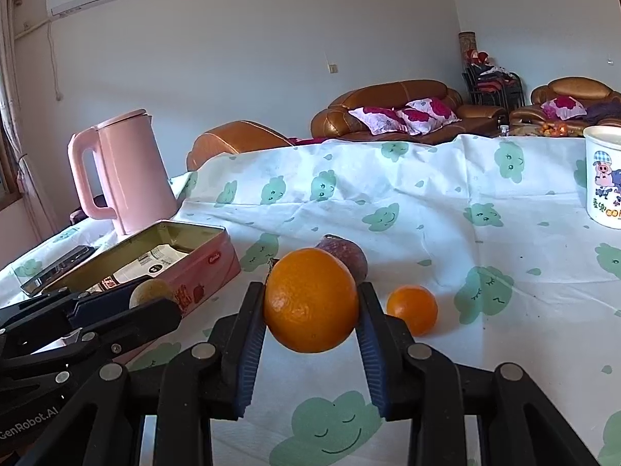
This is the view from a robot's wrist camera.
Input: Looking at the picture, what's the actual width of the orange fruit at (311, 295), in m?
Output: Probably around 0.032 metres.
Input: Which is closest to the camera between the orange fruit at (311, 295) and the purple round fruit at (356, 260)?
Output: The orange fruit.
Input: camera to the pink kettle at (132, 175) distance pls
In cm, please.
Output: Looks like 50.2 centimetres.
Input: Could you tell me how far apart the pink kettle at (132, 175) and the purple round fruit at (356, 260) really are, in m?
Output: About 0.454 metres.
